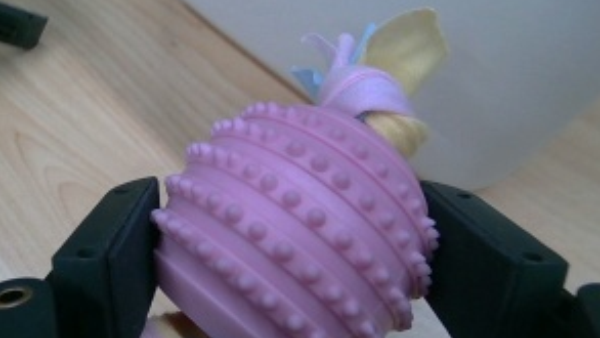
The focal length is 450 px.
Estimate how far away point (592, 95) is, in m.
0.143
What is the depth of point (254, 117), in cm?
9.0
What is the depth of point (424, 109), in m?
0.184
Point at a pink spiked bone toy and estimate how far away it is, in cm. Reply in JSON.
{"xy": [295, 224], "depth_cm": 7.5}
